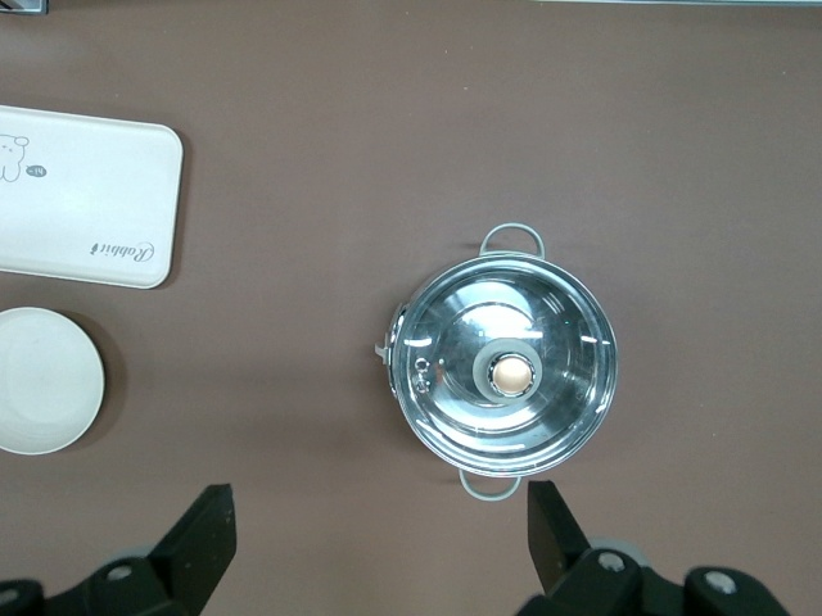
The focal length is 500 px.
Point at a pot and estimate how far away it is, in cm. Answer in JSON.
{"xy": [510, 374], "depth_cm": 48.7}
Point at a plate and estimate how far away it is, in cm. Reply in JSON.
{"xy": [45, 381], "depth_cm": 67.6}
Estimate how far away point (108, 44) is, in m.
0.666
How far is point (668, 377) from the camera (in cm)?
66.5
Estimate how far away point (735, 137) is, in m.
0.653
